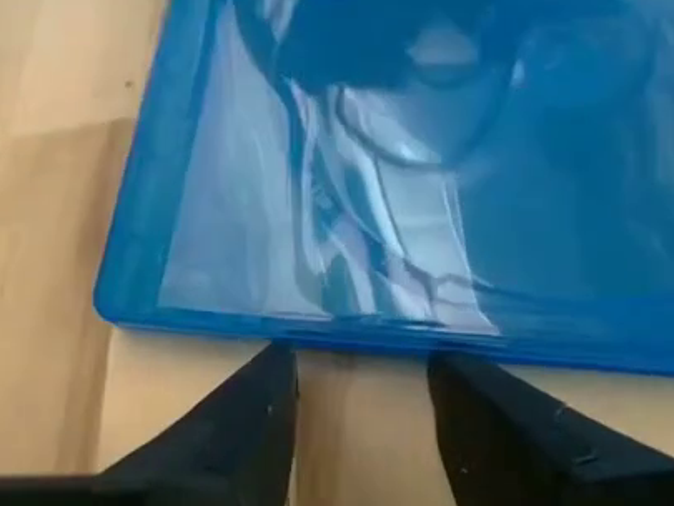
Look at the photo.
[INFO] 3D distance between the point at (77,107) and the point at (113,283): 3 inches
[INFO] farther item, the point at (481,7) vs the point at (337,411): The point at (481,7)
[INFO] greater camera distance (the point at (74,372), the point at (10,135)): The point at (10,135)
[INFO] estimated 3D distance, the point at (365,430) to the point at (10,135): 6 inches
